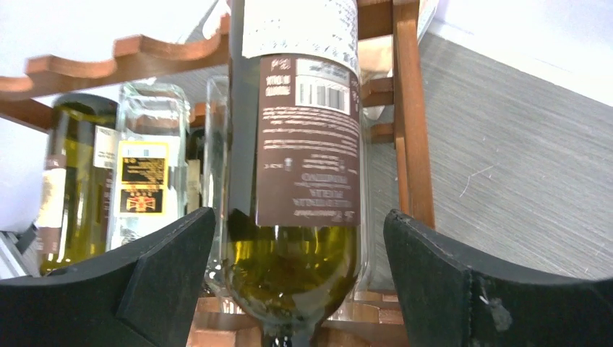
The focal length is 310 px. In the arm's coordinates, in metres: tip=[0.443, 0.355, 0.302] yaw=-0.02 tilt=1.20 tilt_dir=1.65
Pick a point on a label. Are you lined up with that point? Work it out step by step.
Label: at (307, 183)
Going straight down, the gripper lands at: (296, 215)
Error right in the image ≈ 0.010 m
Error up in the image ≈ 0.010 m
Image right, in the arm's axes = (cos(yaw), sin(yaw)) = (cos(-0.02), sin(-0.02)) = (1.000, -0.020)
Image up, in the arm's axes = (-sin(yaw), cos(yaw)) = (0.020, 1.000)
Move = error right × image right + error up × image up = 0.010 × (1.000, -0.020) + 0.010 × (0.020, 1.000) = (0.010, 0.010) m
New position = tip + move = (0.443, 0.355) + (0.010, 0.010) = (0.453, 0.365) m
Length of the move = √(0.010² + 0.010²) = 0.014 m
Lined up (within 0.02 m)? 0.014 < 0.02, so yes
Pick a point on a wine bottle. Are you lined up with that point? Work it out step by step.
Wine bottle: at (149, 186)
Going straight down, the gripper lands at: (296, 215)
Error right in the image ≈ -0.172 m
Error up in the image ≈ 0.057 m
Image right, in the arm's axes = (cos(yaw), sin(yaw)) = (cos(-0.02), sin(-0.02)) = (1.000, -0.020)
Image up, in the arm's axes = (-sin(yaw), cos(yaw)) = (0.020, 1.000)
Move = error right × image right + error up × image up = -0.172 × (1.000, -0.020) + 0.057 × (0.020, 1.000) = (-0.171, 0.060) m
New position = tip + move = (0.443, 0.355) + (-0.171, 0.060) = (0.272, 0.415) m
Length of the move = √((-0.171)² + 0.060²) = 0.181 m
Lined up (within 0.02 m)? 0.181 ≥ 0.02, so no
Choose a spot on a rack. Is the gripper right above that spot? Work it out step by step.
Rack: at (147, 58)
Going straight down, the gripper lands at: (296, 215)
Error right in the image ≈ -0.129 m
Error up in the image ≈ 0.137 m
Image right, in the arm's axes = (cos(yaw), sin(yaw)) = (cos(-0.02), sin(-0.02)) = (1.000, -0.020)
Image up, in the arm's axes = (-sin(yaw), cos(yaw)) = (0.020, 1.000)
Move = error right × image right + error up × image up = -0.129 × (1.000, -0.020) + 0.137 × (0.020, 1.000) = (-0.126, 0.140) m
New position = tip + move = (0.443, 0.355) + (-0.126, 0.140) = (0.317, 0.495) m
Length of the move = √((-0.126)² + 0.140²) = 0.188 m
Lined up (within 0.02 m)? 0.188 ≥ 0.02, so no
